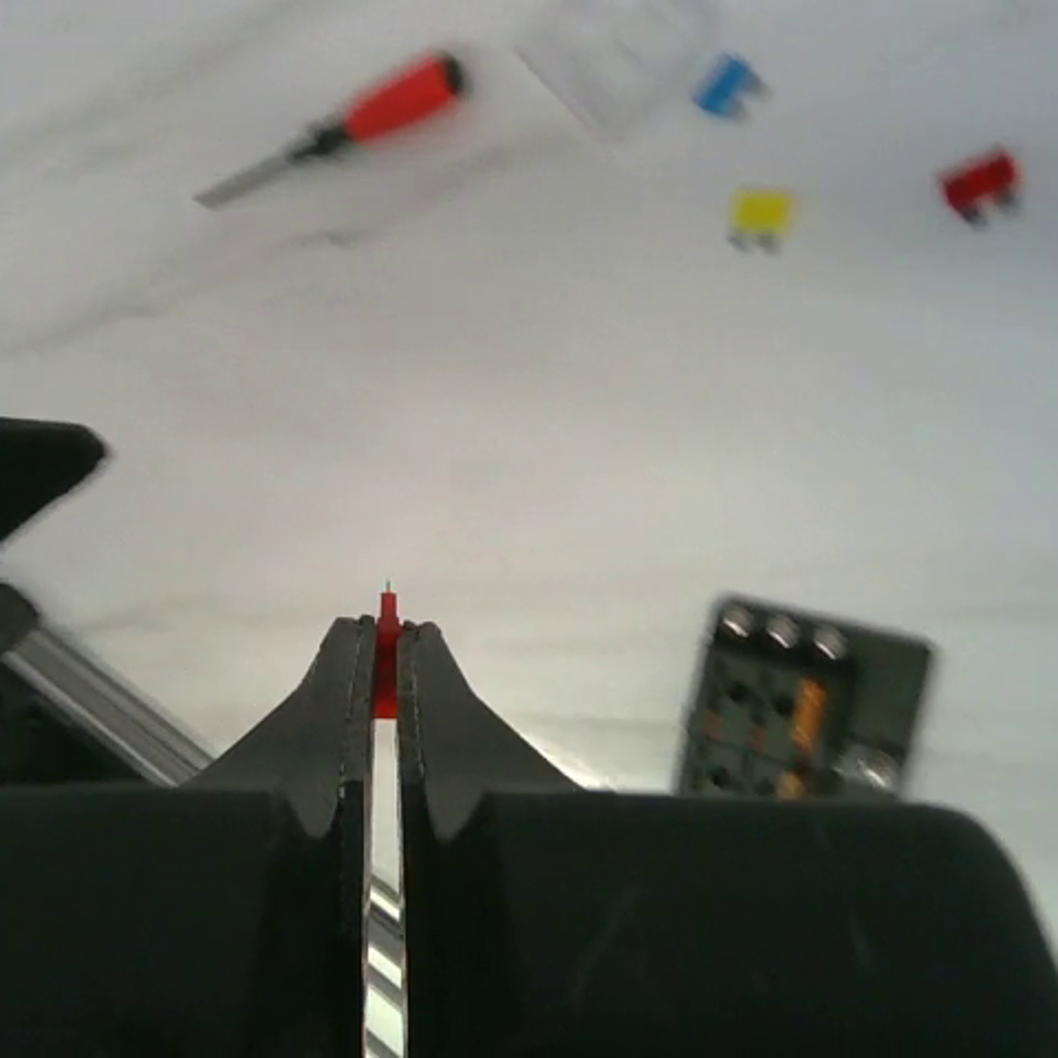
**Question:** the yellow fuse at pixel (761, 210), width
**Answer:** approx. 2.0 centimetres

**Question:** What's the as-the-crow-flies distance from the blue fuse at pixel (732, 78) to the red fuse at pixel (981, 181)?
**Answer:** approx. 9.3 centimetres

